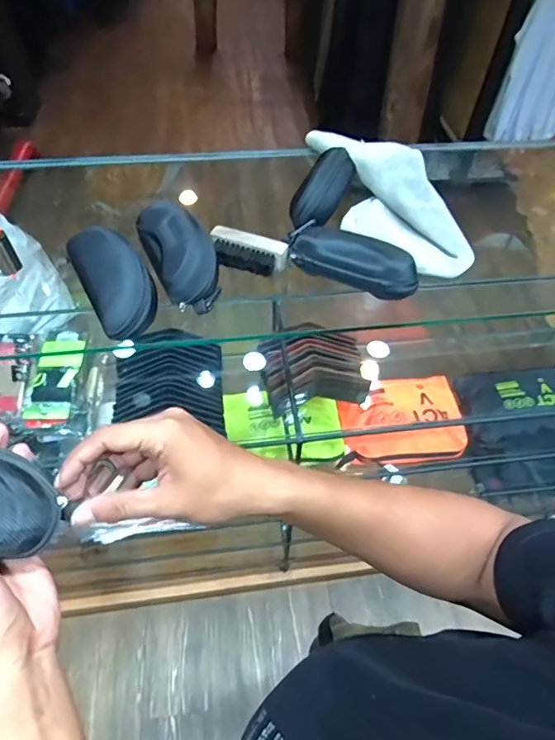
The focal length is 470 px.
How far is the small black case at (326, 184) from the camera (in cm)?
63.2
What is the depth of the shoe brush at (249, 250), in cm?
58.5
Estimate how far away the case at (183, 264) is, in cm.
56.0
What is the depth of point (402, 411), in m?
1.122
